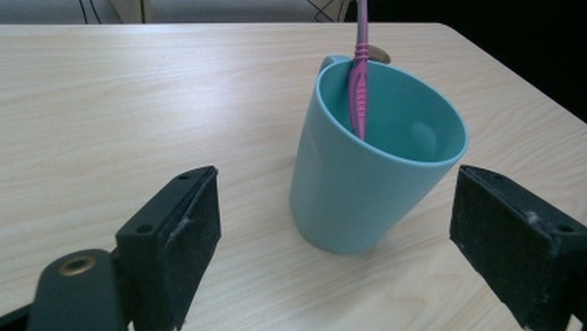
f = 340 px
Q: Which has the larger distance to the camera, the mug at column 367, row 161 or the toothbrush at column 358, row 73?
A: the toothbrush
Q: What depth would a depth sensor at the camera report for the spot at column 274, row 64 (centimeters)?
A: 36.8 cm
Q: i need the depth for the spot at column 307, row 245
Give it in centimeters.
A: 22.5 cm
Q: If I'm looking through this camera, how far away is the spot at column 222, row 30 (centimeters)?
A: 39.0 cm
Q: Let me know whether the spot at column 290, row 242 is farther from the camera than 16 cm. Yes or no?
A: yes
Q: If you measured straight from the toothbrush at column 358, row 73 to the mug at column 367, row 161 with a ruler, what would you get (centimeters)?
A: 7.0 cm
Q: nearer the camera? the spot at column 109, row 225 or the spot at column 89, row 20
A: the spot at column 109, row 225
